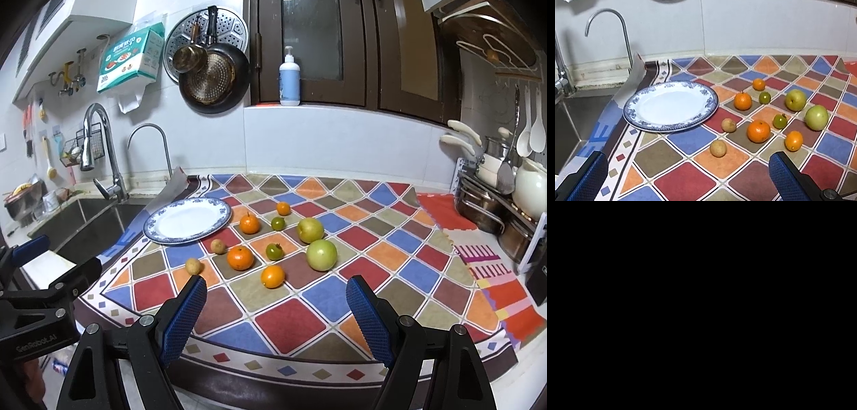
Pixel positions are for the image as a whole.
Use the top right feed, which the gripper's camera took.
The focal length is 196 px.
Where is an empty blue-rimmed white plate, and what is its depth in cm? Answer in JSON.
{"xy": [639, 117], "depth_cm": 41.7}
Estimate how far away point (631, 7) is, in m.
0.565
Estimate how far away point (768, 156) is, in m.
0.293
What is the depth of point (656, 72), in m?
0.640
